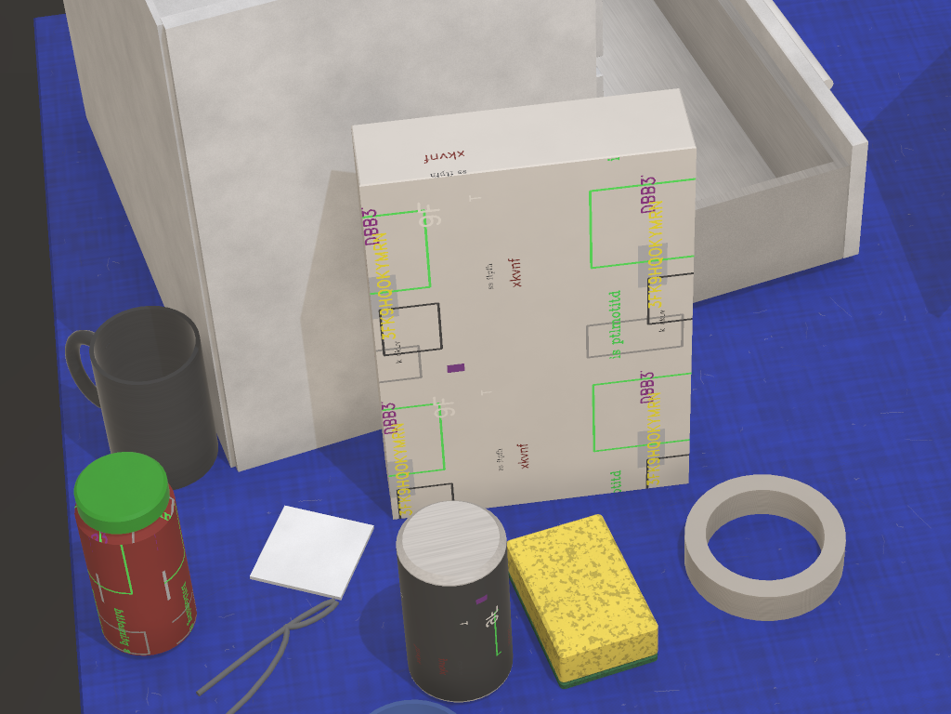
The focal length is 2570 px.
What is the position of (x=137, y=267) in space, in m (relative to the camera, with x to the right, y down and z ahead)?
(-0.247, -0.066, 1.883)

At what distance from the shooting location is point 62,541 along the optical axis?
258.2cm

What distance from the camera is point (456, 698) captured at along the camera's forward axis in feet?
5.21

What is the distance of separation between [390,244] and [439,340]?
0.290 feet

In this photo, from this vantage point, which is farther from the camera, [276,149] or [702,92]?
[702,92]

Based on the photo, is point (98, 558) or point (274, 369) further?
point (274, 369)

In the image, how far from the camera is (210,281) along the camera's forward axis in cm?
161.1

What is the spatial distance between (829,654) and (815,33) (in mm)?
617

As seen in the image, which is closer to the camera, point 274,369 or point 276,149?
point 276,149

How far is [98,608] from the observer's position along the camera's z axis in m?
1.61

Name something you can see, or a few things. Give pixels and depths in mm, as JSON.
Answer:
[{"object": "can", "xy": [455, 600], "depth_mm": 1519}, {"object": "tile", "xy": [312, 552], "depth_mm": 1682}]

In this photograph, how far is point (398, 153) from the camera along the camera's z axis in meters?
1.51

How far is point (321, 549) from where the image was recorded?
1683mm

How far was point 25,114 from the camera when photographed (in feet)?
10.00

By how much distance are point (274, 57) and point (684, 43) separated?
57.8cm

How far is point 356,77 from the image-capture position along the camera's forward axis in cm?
154.1

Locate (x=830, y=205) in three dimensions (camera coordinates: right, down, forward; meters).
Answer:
(0.248, -0.105, 1.798)

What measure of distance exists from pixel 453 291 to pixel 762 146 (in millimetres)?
432
